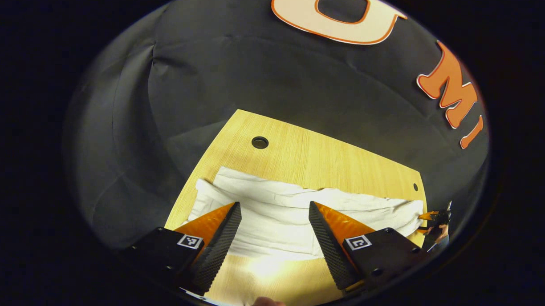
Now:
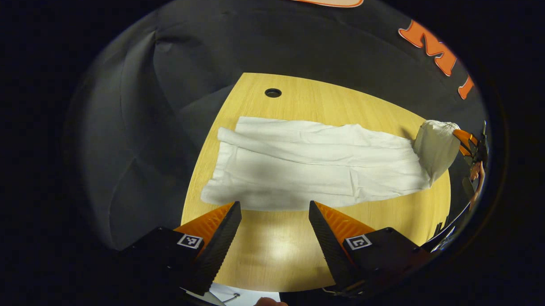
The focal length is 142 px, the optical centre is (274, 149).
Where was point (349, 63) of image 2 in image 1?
[347, 116]
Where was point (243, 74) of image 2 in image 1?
[237, 110]
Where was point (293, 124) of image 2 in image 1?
[270, 184]
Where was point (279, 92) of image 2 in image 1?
[266, 142]
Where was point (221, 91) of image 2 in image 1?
[212, 126]
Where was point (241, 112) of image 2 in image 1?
[224, 159]
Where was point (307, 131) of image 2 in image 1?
[282, 193]
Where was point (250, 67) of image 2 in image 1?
[245, 105]
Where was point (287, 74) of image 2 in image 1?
[280, 119]
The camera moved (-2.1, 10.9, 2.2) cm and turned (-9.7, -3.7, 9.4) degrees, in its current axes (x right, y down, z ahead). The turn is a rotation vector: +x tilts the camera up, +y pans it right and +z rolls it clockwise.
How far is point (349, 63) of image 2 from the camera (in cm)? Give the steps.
Same point in image 1: (347, 116)
Lens distortion: too large to triangulate
Estimated depth ≈ 38.6 cm
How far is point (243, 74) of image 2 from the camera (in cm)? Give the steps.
Same point in image 1: (237, 110)
Lens distortion: too large to triangulate
Estimated depth ≈ 49.6 cm
